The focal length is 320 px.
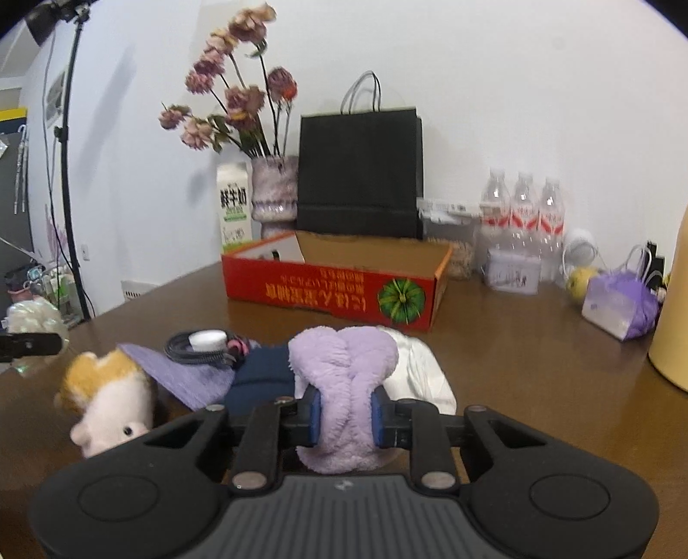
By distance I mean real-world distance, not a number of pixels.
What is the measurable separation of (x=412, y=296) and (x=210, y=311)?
11.51 inches

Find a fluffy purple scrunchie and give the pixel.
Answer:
(343,371)

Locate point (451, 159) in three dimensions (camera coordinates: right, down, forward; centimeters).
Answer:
(23.0, -26.3, 63.7)

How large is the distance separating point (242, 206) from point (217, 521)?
708 millimetres

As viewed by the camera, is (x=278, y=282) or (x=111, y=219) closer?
(x=278, y=282)

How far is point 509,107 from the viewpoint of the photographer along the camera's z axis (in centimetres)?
55.3

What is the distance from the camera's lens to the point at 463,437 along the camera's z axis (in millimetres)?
82

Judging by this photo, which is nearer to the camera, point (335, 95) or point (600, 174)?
point (600, 174)

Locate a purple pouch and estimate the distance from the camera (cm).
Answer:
(617, 306), 34.7 cm

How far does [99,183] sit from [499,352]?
156.8 cm

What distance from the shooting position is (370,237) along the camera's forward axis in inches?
24.25

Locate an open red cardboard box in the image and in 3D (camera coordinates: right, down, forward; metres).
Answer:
(336, 297), at (-0.010, 0.024, 0.418)

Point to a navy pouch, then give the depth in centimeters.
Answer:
(263, 379), 24.0 centimeters

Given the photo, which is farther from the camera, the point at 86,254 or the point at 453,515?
the point at 86,254

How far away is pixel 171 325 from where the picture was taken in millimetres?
407

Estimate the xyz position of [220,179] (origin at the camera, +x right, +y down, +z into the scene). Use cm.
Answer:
(-27.3, -22.8, 65.7)

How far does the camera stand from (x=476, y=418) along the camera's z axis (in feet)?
0.261

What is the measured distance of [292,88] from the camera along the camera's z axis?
495mm

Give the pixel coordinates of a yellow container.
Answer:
(676, 310)

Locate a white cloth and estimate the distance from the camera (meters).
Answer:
[425, 375], 0.234 meters

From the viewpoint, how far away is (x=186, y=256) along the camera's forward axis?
0.989 metres

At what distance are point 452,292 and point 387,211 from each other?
19.9 cm

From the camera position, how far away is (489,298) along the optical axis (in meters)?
0.499
